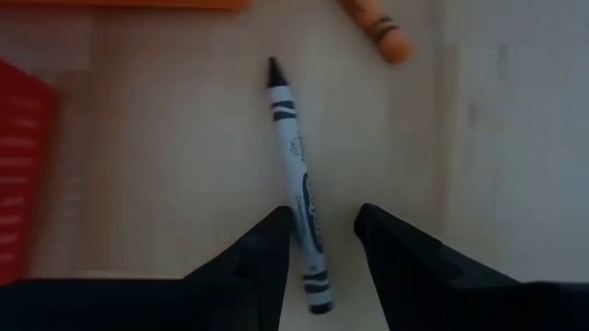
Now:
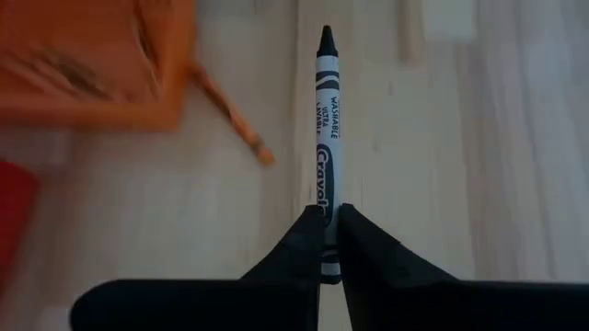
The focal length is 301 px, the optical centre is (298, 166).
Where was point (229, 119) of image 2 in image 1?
out of view
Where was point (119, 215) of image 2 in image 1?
[116, 131]
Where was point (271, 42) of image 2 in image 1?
out of view
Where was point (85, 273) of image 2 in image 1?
[76, 221]
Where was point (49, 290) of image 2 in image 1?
[29, 244]
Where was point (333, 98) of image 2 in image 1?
out of view
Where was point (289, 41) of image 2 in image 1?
out of view
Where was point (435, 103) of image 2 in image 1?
out of view
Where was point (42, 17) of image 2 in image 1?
out of view
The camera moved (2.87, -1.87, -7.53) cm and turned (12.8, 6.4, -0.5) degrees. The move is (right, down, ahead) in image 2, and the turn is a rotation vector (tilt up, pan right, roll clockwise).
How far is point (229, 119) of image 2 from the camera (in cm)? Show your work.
Same point in image 1: out of view, so can't triangulate
Depth ≈ 18.9 cm
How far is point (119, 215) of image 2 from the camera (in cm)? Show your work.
Same point in image 1: (116, 131)
Lens distortion: small
Corrected for the turn = (116, 131) rotated by (-12.8, -6.4, 0.5) degrees = (67, 197)
Parallax in x = 67 - 119 = -52 px
Pixels from centre = 67 - 298 = -231 px
Depth = (focal length · move right - pixels from centre · move ahead) / parallax = (301 · 2.87 - (-231) · (-7.53)) / (-52) = (863.87 - 1739.43) / (-52) = -875.56 / (-52) = 16.8 cm
